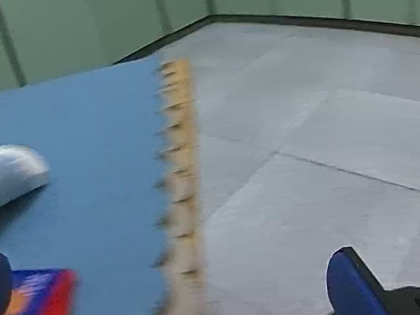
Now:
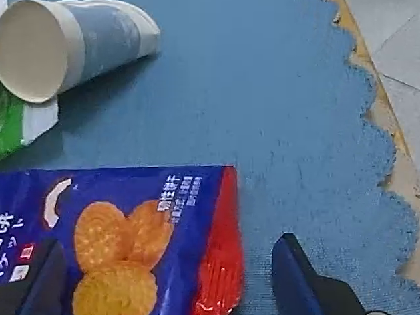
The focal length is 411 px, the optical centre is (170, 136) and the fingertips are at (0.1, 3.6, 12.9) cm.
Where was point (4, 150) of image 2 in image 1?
out of view
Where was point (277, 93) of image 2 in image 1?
[113, 215]
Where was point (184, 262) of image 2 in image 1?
out of view
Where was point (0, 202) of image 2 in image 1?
out of view
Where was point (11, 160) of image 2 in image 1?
out of view
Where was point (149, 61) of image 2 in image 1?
[43, 189]
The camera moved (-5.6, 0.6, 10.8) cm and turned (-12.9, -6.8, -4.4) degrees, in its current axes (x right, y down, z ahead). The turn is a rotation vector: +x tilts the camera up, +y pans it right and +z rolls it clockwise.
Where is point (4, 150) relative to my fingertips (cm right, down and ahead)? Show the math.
Match in image 1: out of view, so can't triangulate
Depth ≈ 17.3 cm
Right of the camera ≈ -7.4 cm
Down from the camera ≈ 0.6 cm
From the fingertips = (right, down, depth) − fingertips = (-7.4, 0.6, 17.3) − (0.1, 3.6, 12.9) = (-7.5, -3.0, 4.4) cm
If I closed now, would that point be between the fingertips? no
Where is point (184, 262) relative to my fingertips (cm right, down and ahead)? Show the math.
Match in image 1: out of view, so can't triangulate
Depth ≈ 10.7 cm
Right of the camera = (x − centre x) × depth ÷ focal length = (184 − 170) × 10.7 ÷ 411 = 0.4 cm
Down from the camera = (y − centre y) × depth ÷ focal length = (262 − 136) × 10.7 ÷ 411 = 3.3 cm
From the fingertips = (right, down, depth) − fingertips = (0.4, 3.3, 10.7) − (0.1, 3.6, 12.9) = (0.3, -0.3, -2.2) cm
If I closed now, would that point be between the fingertips? yes
